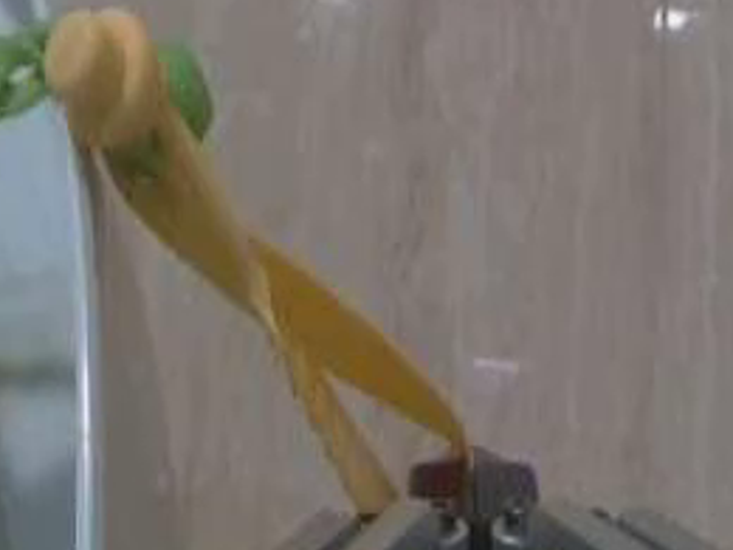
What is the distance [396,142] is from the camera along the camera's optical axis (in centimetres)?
59.8

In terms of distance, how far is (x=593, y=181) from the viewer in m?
0.584

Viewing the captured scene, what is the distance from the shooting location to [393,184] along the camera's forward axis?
59.6cm

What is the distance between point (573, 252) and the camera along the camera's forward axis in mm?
581

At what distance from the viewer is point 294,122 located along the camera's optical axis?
60.5cm

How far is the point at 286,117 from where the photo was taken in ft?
1.988

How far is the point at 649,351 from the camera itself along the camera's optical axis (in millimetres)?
572

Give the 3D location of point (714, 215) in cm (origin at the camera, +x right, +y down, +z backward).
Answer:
(22.6, -2.9, -57.5)

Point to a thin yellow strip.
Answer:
(286, 311)

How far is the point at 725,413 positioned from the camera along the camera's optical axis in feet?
1.858
